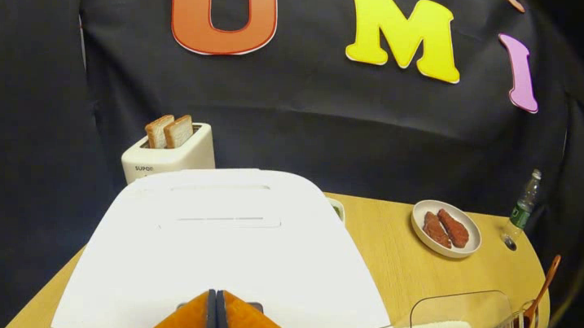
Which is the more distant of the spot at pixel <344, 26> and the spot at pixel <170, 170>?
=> the spot at pixel <344, 26>
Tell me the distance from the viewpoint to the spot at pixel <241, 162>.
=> 27.2 in
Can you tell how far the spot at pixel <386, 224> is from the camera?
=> 21.3 in
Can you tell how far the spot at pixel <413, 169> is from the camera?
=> 28.4 in
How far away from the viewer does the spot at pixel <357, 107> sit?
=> 25.8 in
